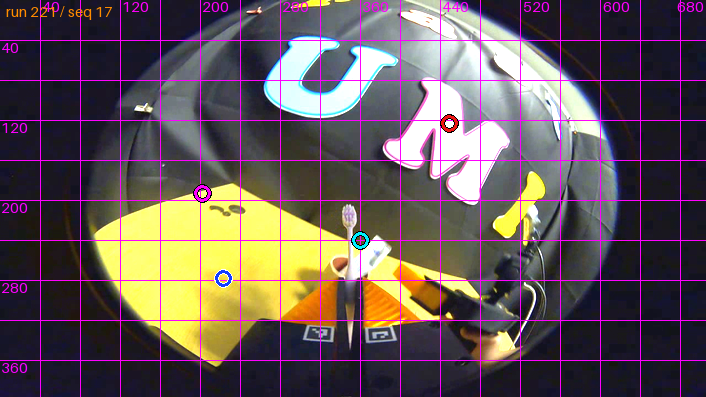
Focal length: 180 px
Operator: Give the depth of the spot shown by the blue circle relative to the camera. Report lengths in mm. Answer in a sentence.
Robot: The scene depth at the spot shown by the blue circle is 218 mm.
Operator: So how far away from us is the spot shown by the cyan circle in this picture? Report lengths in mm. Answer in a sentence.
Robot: The distance between the lens and the spot shown by the cyan circle is 560 mm.
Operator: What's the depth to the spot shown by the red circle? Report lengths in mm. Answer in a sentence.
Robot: In camera coordinates, the spot shown by the red circle has a depth of 378 mm.
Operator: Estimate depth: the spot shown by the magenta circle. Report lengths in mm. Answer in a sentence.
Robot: From where the picture was taken, the spot shown by the magenta circle is about 398 mm away.
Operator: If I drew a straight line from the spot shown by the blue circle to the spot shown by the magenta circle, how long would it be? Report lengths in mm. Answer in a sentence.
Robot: As the crow flies, the spot shown by the blue circle to the spot shown by the magenta circle is 349 mm.
